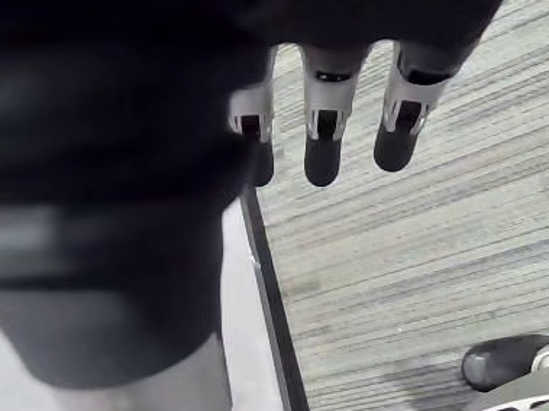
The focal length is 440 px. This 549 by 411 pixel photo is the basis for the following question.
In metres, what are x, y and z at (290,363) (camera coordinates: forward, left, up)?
(0.656, -0.025, -0.248)

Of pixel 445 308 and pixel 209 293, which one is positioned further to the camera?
pixel 445 308

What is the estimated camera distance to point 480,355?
54.8cm

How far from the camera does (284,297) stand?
71.1 centimetres

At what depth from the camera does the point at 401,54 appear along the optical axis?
0.446ft

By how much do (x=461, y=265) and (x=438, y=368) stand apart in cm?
14.8

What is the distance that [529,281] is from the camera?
562 millimetres

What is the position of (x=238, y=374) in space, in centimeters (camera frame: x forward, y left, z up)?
(53.5, 4.7, -21.6)

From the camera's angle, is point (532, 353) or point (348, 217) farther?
point (348, 217)

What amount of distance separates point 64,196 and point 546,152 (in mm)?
683

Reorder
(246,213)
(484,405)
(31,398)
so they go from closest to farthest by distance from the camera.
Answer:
(484,405) → (31,398) → (246,213)

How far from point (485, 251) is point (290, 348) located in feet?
1.054

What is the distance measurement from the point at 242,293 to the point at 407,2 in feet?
1.929

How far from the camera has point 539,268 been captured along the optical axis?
1.844 ft

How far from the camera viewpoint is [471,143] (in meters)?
0.654

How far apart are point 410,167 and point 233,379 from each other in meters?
0.411

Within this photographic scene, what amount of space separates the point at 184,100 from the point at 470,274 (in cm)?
62.3

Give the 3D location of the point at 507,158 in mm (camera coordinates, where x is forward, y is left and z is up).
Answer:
(625, -325, 64)

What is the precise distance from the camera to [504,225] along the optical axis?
1.965 feet

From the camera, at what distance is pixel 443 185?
653mm

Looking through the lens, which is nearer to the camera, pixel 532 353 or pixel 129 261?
pixel 129 261

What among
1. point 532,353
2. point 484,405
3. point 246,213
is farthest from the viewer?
point 246,213

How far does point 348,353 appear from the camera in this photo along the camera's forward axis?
2.085 ft
